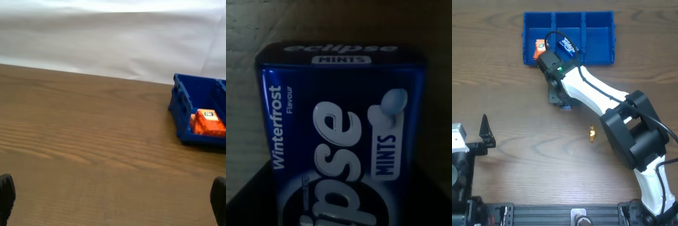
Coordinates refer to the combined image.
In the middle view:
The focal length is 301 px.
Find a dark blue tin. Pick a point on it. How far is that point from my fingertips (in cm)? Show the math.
Where the fingertips would meet: pixel (348, 160), depth ≈ 9.9 cm
Dark blue tin: pixel (341, 141), depth ≈ 6.5 cm
Ahead = object depth - fingertip depth = 6.5 - 9.9 = -3.4 cm
Right of the fingertips ≈ -0.1 cm
Down from the fingertips ≈ -1.5 cm
Total distance = √(ahead² + right² + down²) = √((-3.4)² + (-0.1)² + (-1.5)²) = 3.7 cm
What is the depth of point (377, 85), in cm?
6.3
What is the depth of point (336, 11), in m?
0.083
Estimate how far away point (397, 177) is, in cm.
6.7
